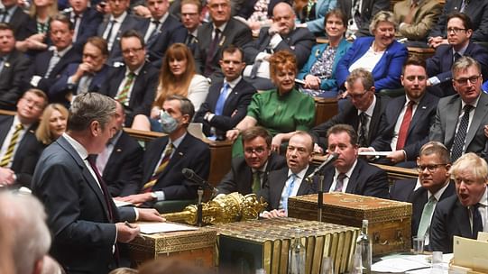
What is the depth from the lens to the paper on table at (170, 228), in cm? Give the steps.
Edges: (139, 228), (197, 227)
True size across the line of sight ≈ 27.9 cm
Apparent size = √((197 - 139)² + (228 - 227)²) = 58 px
Focal length ≈ 1860 px
Distance from the camera = focal length · true size / apparent size = 1860 · 27.9 / 58 = 894.7 cm
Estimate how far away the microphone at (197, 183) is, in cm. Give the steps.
Edges: (184, 167), (212, 196)
True size across the line of sight ≈ 19.6 cm
Apparent size = √((212 - 184)² + (196 - 167)²) = 40 px
Distance from the camera = focal length · true size / apparent size = 1860 · 19.6 / 40 = 911.4 cm
